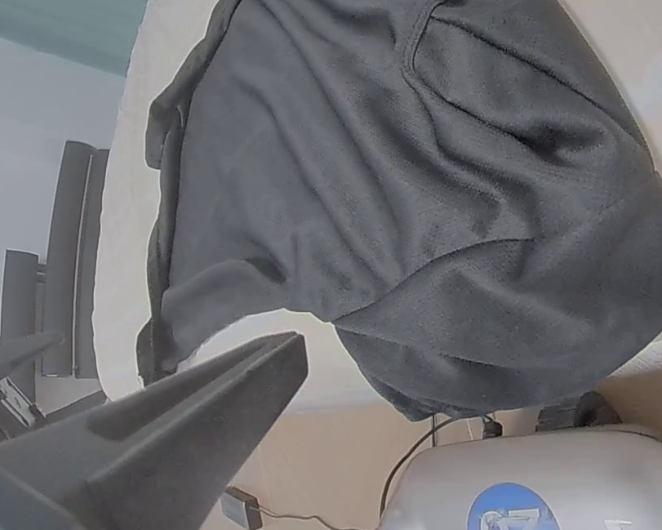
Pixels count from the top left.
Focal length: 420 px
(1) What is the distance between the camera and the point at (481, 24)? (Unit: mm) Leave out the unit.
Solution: 142
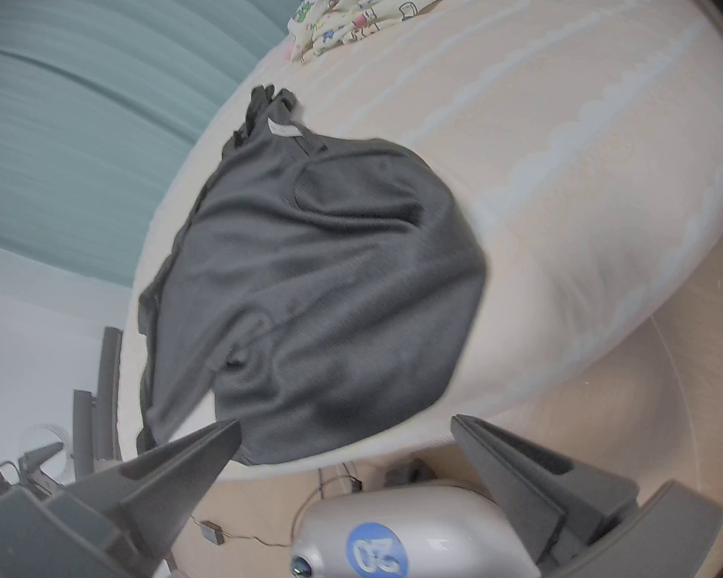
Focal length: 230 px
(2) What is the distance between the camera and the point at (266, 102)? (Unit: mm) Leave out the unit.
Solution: 276
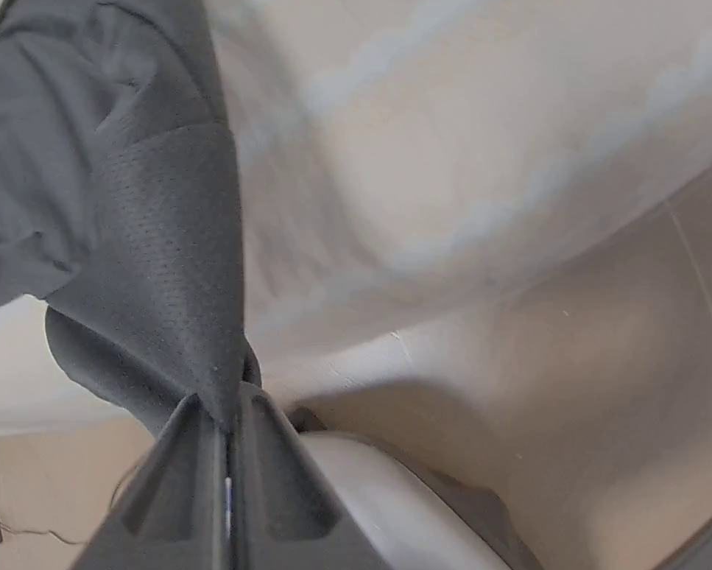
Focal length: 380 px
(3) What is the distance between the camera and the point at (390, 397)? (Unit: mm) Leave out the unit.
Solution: 544
